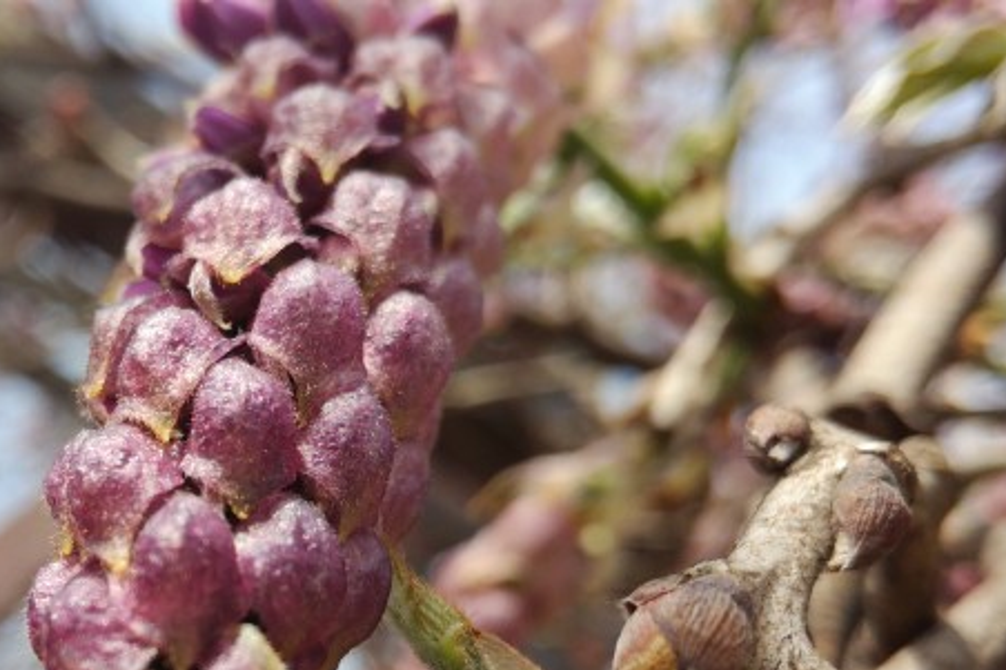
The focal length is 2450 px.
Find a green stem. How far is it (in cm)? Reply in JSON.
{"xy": [651, 219], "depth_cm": 20.3}
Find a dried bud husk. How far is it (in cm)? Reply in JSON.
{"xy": [682, 651], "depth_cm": 11.2}
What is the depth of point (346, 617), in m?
0.12
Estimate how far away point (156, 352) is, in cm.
12.4
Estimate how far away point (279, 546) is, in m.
0.12
